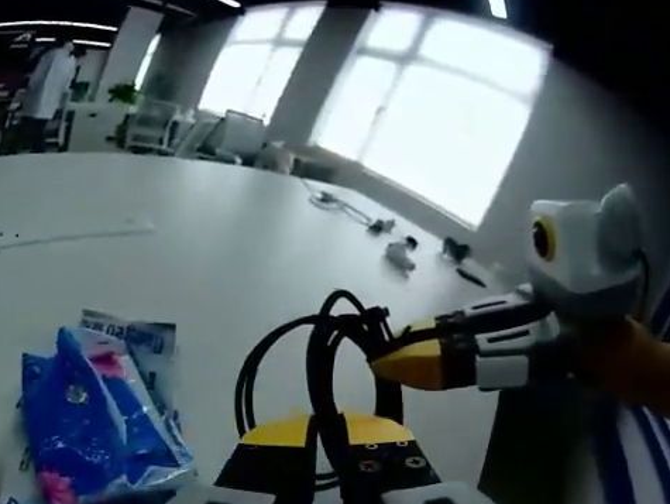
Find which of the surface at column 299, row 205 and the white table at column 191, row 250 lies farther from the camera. Of the surface at column 299, row 205 and the white table at column 191, row 250, the more remote from the camera is the surface at column 299, row 205.
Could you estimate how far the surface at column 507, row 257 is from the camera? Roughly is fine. From the look of it, the surface at column 507, row 257 is 6 ft from the camera.
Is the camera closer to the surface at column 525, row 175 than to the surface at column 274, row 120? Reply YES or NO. YES
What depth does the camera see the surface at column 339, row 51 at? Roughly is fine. Measured from the camera, the surface at column 339, row 51 is 8 ft away.
